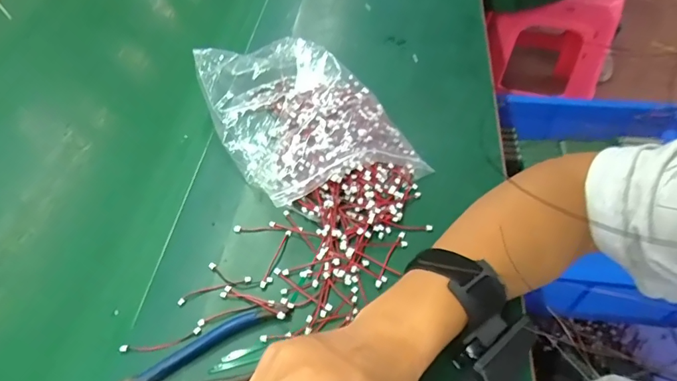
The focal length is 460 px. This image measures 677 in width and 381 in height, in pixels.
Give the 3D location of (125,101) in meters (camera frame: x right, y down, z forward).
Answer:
(-0.717, -0.301, 1.533)

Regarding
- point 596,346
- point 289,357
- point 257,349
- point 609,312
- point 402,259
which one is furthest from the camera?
point 596,346

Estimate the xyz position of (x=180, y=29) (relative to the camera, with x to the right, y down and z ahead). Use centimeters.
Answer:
(-48.7, -49.5, 140.0)

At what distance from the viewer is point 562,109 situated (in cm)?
87.2

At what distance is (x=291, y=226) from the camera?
398 millimetres

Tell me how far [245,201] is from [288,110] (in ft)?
0.363

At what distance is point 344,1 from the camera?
2.051 ft

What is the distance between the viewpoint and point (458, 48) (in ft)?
1.743

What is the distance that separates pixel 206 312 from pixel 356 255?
12.5 cm

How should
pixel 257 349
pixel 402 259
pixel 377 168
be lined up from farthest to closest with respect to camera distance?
pixel 377 168
pixel 402 259
pixel 257 349

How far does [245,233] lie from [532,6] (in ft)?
3.900

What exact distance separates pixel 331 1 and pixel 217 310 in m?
0.460

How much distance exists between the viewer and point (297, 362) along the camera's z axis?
0.711 feet

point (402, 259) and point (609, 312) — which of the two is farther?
point (609, 312)

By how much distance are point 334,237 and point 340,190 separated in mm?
44

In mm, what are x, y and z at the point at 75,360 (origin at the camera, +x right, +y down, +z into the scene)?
(-191, 123, 331)

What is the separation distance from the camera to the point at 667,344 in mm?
780

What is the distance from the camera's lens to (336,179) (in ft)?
1.291

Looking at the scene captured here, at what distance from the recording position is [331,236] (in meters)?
0.382

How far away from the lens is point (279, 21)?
46.51 inches

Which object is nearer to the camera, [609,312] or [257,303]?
[257,303]

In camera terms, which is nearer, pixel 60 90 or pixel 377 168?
pixel 377 168

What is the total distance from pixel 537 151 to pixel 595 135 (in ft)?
0.386
